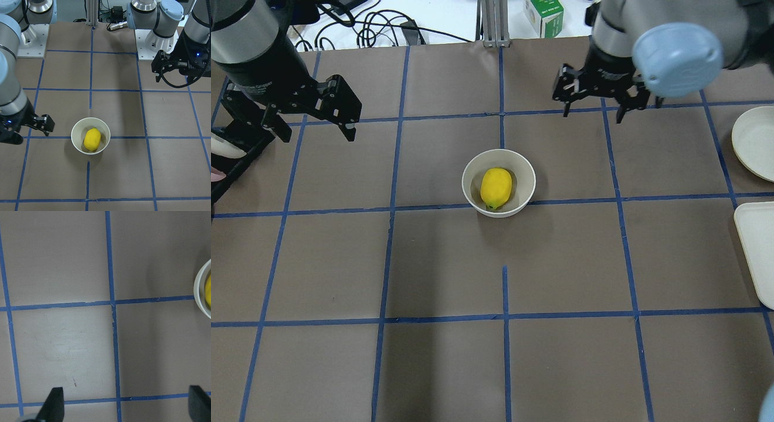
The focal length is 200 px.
> am i right that the surface at (x=152, y=300) is further from camera than the bowl @ (x=198, y=300)
yes
> Give the depth of the surface at (x=7, y=248) relative to the camera. Report lengths in centimetres.
approx. 45.5cm
> I'd like the distance from the camera to the surface at (x=102, y=285). Report lengths in centimetres.
approx. 46.4cm
> Tell me how far into the scene the surface at (x=80, y=245) sits, measured from the camera. Report lengths in centimetres.
approx. 45.2cm
> how far between the surface at (x=90, y=387) and the bowl @ (x=198, y=300)
Report lengths in centimetres.
approx. 31.7cm
